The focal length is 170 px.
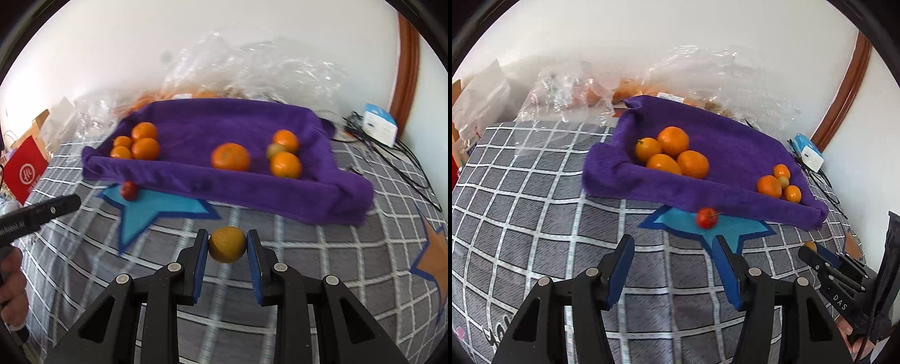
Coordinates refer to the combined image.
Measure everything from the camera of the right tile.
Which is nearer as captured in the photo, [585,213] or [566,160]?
[585,213]

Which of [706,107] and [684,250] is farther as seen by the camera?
[706,107]

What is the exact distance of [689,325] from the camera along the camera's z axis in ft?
0.36

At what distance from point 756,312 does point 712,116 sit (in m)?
0.33

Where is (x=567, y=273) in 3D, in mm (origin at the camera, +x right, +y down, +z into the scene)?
(-85, 64, 109)

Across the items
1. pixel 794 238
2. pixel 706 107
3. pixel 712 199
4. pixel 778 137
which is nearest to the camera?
pixel 712 199

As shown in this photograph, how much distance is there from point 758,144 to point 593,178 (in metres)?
0.34

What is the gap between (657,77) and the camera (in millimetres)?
315

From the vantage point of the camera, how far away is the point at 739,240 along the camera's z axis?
0.593 ft

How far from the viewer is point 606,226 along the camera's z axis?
14.8cm

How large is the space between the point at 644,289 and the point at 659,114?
10.68 inches

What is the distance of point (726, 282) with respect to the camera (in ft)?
0.26

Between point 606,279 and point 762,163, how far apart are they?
32.6 centimetres

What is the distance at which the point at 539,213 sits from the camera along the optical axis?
133 millimetres

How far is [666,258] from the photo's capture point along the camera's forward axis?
0.474 ft

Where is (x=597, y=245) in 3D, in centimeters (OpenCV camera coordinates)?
(-6.5, 4.3, 13.2)

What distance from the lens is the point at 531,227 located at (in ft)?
0.39
